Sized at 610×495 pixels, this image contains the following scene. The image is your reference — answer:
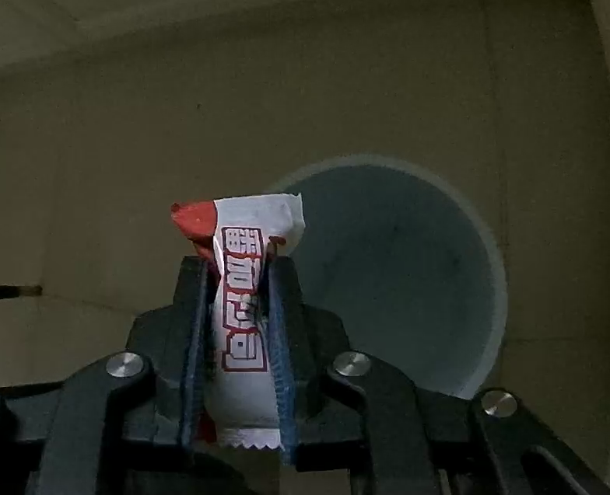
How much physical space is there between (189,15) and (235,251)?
2.080ft

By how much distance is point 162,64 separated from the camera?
71.4 cm

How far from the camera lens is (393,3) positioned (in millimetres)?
599

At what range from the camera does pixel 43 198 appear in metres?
0.780

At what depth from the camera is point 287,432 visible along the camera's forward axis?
0.255ft

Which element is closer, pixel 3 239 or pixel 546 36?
pixel 546 36

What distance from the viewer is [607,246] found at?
0.517 m

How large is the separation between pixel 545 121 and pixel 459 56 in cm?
14.4

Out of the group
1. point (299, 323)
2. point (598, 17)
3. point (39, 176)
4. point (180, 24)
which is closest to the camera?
point (299, 323)

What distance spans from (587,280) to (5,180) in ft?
3.325

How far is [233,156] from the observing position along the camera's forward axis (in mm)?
662

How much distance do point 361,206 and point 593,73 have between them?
372mm

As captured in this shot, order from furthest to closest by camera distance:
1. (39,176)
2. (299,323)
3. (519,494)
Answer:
1. (39,176)
2. (299,323)
3. (519,494)

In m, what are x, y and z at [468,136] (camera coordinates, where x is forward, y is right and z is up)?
(0.569, 0.209, 0.131)

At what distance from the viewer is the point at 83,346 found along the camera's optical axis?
72.1cm

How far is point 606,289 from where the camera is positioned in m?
0.516

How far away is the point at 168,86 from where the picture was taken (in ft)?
2.318

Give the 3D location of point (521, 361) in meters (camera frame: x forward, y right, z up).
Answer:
(0.544, 0.270, -0.151)

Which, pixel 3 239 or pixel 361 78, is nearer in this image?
pixel 361 78

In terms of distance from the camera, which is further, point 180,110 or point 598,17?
point 180,110

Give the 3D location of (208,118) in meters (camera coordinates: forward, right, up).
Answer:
(0.679, -0.142, 0.190)

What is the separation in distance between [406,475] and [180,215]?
97 millimetres

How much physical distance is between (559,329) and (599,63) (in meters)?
0.340
